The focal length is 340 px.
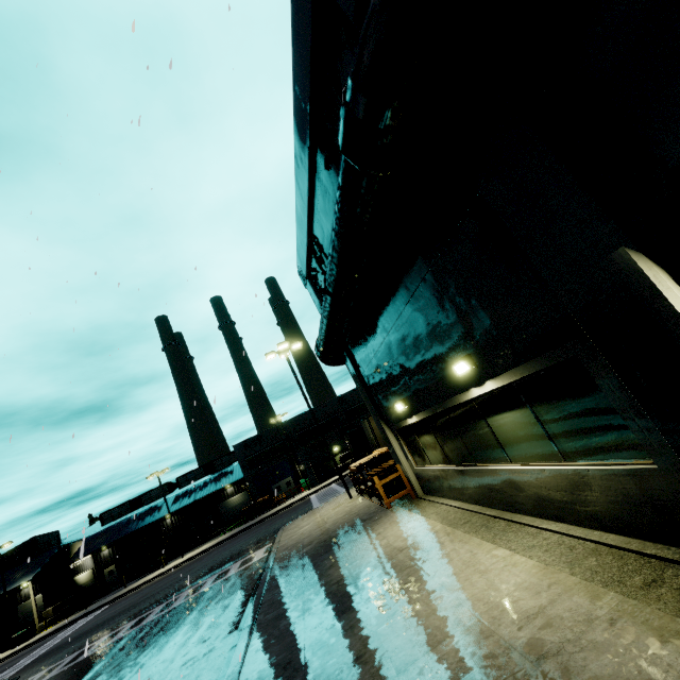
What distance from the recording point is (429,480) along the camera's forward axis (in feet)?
37.3

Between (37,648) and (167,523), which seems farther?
(167,523)

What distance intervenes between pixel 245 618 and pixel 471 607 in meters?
7.65

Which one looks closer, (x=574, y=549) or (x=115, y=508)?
(x=574, y=549)

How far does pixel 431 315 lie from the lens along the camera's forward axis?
713cm

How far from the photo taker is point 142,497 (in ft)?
182

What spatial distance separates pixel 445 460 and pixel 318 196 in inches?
346

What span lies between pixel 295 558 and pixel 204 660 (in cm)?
443

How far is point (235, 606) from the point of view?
11445 mm

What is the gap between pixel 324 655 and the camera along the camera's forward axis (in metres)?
5.45

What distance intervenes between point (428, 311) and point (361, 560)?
6624 mm

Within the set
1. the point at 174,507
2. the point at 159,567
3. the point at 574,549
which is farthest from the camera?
the point at 174,507

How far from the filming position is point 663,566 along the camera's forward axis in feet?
13.1

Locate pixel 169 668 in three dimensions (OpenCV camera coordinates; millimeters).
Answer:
(-4491, 8659, 8953)

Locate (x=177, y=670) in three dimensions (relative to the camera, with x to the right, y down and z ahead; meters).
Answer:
(-4.07, 8.30, 8.53)

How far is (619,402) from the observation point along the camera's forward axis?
13.2 ft

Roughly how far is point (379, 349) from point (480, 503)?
498cm

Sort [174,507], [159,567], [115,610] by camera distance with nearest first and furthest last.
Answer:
[115,610] → [159,567] → [174,507]

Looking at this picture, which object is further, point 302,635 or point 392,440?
point 392,440

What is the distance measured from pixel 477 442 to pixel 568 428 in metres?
2.85

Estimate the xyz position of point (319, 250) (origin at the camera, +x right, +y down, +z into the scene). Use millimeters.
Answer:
(-762, -3303, 12508)

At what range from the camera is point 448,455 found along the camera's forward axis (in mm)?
9453

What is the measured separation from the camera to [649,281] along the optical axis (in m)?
3.07
